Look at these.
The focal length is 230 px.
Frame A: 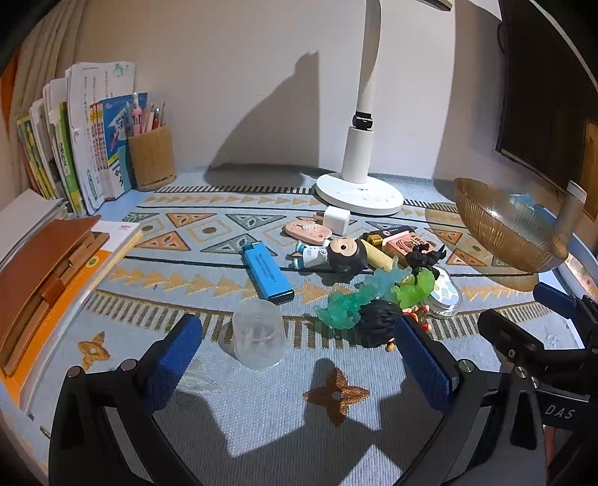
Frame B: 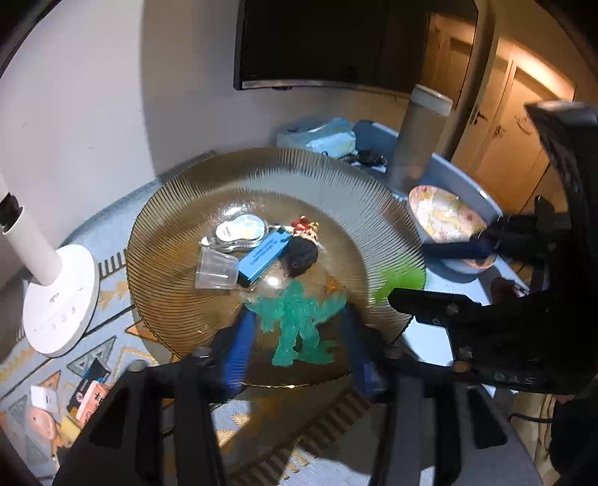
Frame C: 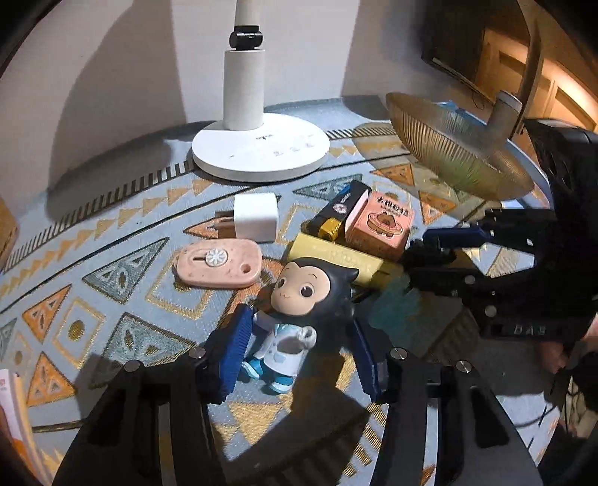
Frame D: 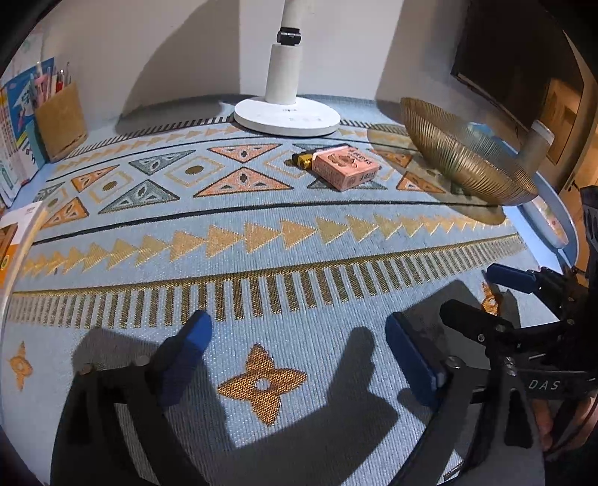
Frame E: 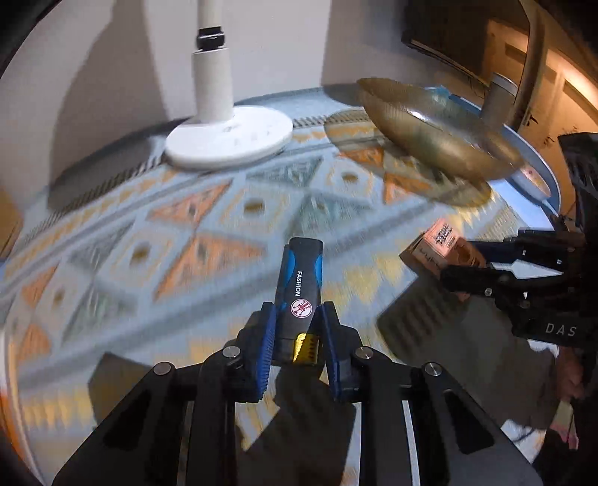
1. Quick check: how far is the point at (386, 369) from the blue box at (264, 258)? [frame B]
18.2cm
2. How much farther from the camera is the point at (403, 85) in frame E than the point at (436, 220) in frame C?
8.9cm
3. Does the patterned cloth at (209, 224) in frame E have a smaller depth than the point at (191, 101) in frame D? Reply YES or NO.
YES
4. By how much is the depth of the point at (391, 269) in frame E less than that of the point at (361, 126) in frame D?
18.0cm
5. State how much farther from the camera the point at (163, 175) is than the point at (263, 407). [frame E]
11.0cm
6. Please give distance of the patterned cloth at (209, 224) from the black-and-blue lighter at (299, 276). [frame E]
8.5cm
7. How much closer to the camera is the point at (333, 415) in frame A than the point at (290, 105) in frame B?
24.5cm
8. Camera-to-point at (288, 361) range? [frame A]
15.0cm
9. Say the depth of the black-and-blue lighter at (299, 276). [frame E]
13.2cm
